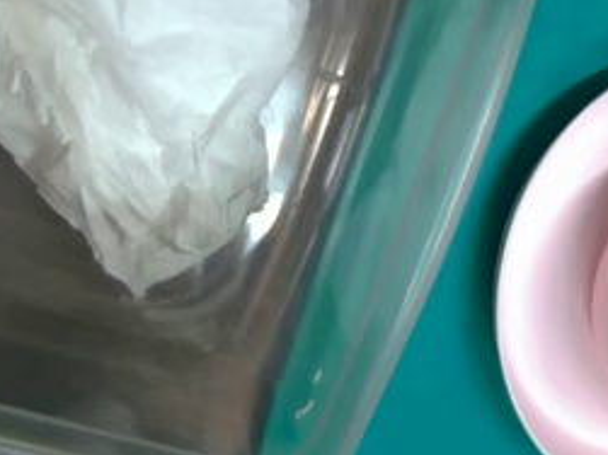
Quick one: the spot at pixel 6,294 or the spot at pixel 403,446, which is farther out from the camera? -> the spot at pixel 403,446
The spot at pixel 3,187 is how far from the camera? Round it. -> 26 centimeters
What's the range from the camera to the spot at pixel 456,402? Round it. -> 31 centimeters
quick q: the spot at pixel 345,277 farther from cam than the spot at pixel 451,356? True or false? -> false
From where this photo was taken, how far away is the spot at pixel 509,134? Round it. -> 30 centimeters
